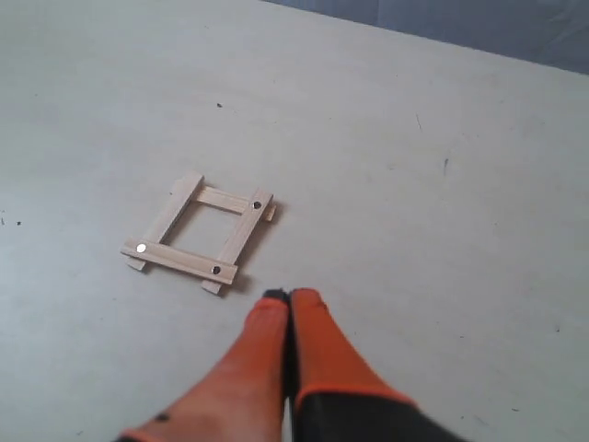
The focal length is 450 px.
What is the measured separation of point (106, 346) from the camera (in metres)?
0.393

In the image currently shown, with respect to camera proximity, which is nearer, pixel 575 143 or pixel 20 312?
pixel 20 312

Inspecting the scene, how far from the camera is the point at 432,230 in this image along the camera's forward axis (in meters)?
0.438

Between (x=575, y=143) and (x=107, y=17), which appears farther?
(x=107, y=17)

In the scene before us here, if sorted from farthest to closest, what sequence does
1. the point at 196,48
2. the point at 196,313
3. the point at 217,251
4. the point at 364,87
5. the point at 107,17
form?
the point at 107,17
the point at 196,48
the point at 364,87
the point at 217,251
the point at 196,313

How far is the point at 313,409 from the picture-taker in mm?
70

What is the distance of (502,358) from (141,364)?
30.0 cm

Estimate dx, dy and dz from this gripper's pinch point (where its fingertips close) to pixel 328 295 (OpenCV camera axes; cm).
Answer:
(3.2, 5.2, 29.0)

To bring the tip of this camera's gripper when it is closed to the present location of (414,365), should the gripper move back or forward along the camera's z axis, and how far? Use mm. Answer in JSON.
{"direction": "forward", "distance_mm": 255}

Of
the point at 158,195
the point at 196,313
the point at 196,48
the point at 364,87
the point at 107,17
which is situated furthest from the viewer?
the point at 107,17

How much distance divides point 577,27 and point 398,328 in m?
0.483

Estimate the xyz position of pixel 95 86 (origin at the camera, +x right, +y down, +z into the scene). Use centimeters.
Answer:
(-24.5, -14.4, 56.8)

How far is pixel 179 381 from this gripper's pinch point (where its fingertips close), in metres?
0.297

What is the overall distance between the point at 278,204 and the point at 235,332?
0.442ft

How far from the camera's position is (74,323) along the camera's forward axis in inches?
15.98

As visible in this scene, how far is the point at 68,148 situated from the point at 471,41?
1.876 ft

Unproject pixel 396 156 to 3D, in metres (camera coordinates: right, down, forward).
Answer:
(0.111, -0.049, 0.488)

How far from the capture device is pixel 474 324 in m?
0.390

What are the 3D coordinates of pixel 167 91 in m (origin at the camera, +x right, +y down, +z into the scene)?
(-0.153, -0.135, 0.557)

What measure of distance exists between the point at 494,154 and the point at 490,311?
174mm

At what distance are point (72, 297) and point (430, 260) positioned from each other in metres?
0.331

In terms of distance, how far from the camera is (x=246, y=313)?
1.329 feet

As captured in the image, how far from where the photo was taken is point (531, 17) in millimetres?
615

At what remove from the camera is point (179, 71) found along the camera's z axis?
1.884 feet

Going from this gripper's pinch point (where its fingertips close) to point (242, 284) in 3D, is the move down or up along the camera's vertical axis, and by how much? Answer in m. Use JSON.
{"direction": "down", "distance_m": 0.044}

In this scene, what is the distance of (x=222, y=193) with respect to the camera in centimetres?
46.4

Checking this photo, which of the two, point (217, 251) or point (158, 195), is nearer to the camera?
point (217, 251)
